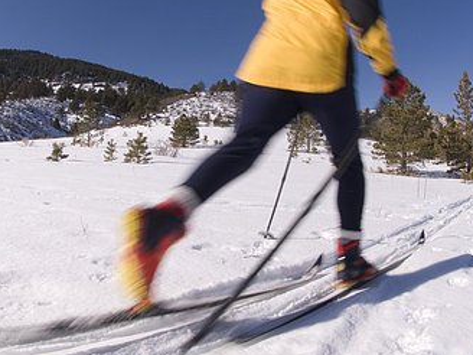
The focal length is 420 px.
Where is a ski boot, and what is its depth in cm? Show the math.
Location: (147, 247)
Endpoints: (133, 310), (166, 201)
Span in the image = sqrt((166 - 133)**2 + (310 - 201)**2) = 114 px
Physical span ~ 33.3 cm
Distance = focal length * physical span / span in the image = 420 * 33.3 / 114 = 122.7 cm
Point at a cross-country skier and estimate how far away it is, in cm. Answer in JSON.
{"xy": [283, 93], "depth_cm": 138.5}
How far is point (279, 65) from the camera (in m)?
1.38
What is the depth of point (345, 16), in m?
1.44
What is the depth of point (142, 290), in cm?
125.7
